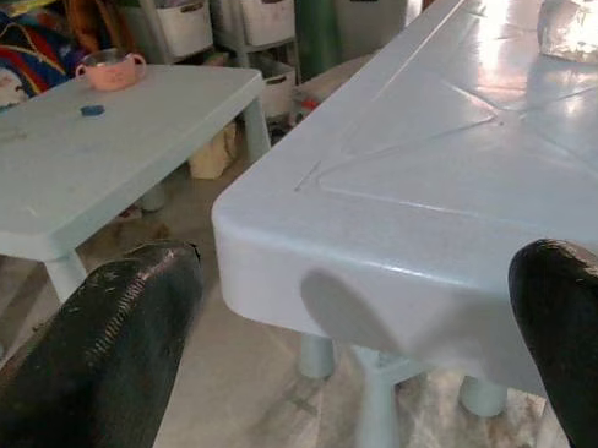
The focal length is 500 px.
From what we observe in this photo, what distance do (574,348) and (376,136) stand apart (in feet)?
0.553

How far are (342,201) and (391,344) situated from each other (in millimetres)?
56

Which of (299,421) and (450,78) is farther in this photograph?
(299,421)

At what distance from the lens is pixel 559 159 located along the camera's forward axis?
0.674 ft

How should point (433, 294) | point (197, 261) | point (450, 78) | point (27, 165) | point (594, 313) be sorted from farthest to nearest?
point (27, 165), point (450, 78), point (433, 294), point (197, 261), point (594, 313)

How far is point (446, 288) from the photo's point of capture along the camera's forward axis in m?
0.148

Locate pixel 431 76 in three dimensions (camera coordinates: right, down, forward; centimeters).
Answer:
(8.1, -9.0, 30.3)

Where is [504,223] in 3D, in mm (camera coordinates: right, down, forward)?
(71, 0, 169)

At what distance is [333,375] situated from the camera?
3.232 feet

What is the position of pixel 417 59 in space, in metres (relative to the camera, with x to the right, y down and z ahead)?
(0.080, -0.111, 0.334)

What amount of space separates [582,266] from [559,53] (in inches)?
11.28

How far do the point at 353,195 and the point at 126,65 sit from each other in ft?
3.729

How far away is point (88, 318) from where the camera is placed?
68mm

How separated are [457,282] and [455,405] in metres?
0.853

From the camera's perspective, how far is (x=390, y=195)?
189mm

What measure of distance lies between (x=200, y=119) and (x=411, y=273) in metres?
0.899

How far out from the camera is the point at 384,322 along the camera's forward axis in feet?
0.537

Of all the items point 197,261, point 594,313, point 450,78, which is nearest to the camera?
point 594,313

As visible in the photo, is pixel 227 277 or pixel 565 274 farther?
pixel 227 277

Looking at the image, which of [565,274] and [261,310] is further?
[261,310]

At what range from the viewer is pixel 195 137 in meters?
0.968

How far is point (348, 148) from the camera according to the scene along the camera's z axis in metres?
0.225

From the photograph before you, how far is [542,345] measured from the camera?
0.089 meters
